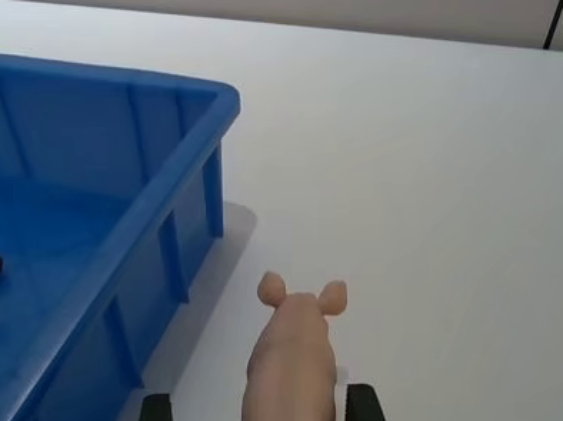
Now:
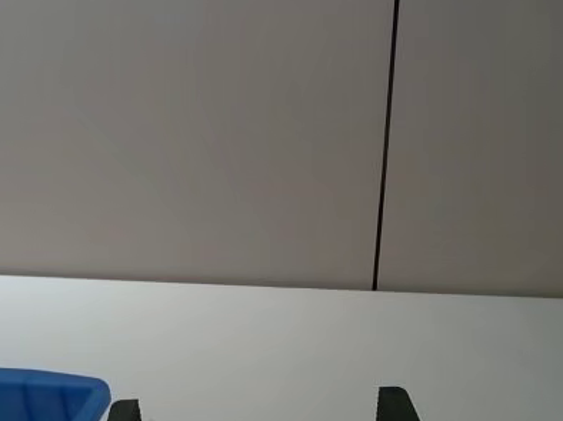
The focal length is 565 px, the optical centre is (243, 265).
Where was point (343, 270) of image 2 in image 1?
[508, 18]
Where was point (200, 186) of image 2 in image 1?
out of view
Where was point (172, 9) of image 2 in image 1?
out of view
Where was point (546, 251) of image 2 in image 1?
out of view
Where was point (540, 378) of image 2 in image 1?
out of view
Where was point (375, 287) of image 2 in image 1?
[547, 45]
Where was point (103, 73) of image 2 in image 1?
out of view
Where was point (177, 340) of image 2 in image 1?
[297, 83]
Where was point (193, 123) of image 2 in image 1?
out of view
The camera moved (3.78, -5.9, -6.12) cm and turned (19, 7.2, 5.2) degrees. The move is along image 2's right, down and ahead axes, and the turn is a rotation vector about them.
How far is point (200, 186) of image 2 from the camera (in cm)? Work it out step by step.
Match in image 1: out of view, so can't triangulate
Estimated depth: about 55.9 cm
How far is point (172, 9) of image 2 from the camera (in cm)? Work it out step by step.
Match in image 1: out of view, so can't triangulate
Estimated depth: about 49.5 cm
